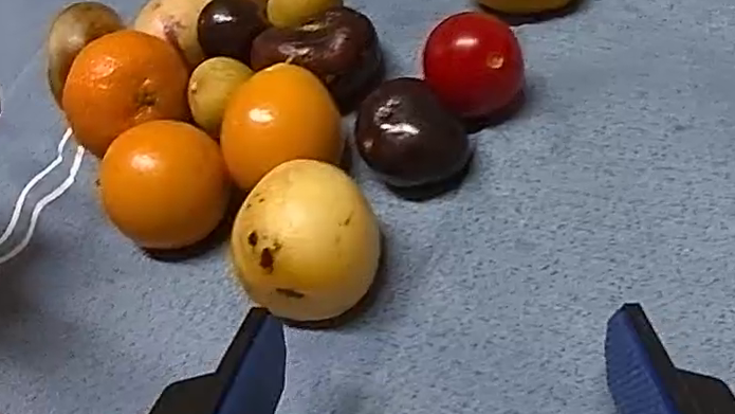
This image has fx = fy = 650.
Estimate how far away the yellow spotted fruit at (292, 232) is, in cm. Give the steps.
Actual size ≈ 3.5 cm
Endpoints: (244, 200), (371, 285)
Size in the image = √((371 - 244)² + (285 - 200)²) = 153 px
Distance from the camera = focal length × actual size / size in the image = 650 × 3.5 / 153 = 14.9 cm
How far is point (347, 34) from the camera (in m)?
0.20
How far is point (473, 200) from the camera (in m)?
0.17
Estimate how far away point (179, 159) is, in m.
0.17
